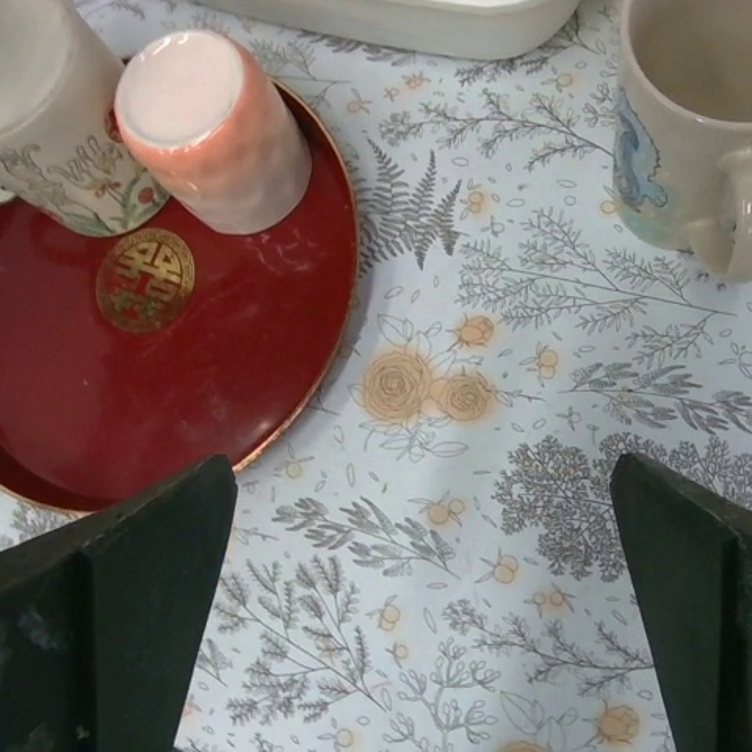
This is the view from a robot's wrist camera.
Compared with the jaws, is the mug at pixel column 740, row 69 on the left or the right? right
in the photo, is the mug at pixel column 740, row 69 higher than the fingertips Yes
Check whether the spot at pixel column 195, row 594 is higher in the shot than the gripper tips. No
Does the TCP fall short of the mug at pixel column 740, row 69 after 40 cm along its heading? No
